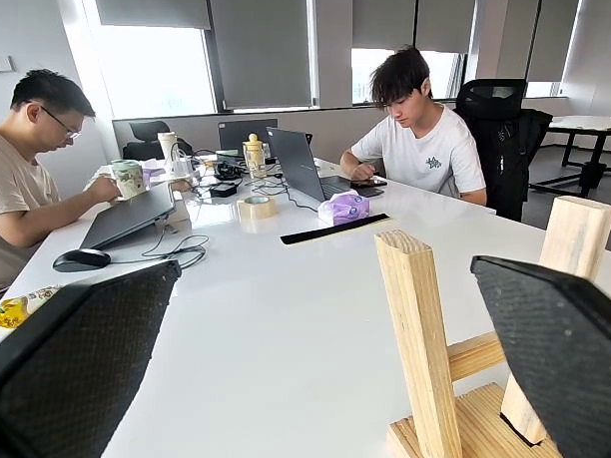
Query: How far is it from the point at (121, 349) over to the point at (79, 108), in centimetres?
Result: 120.6 centimetres
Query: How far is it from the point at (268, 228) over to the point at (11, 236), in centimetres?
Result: 67.1 centimetres
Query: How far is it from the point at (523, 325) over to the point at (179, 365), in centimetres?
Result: 42.0 centimetres
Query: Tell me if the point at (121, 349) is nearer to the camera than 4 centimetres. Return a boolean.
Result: False
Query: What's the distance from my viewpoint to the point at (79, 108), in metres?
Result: 0.991 metres
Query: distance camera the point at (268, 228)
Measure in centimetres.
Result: 81.5 centimetres
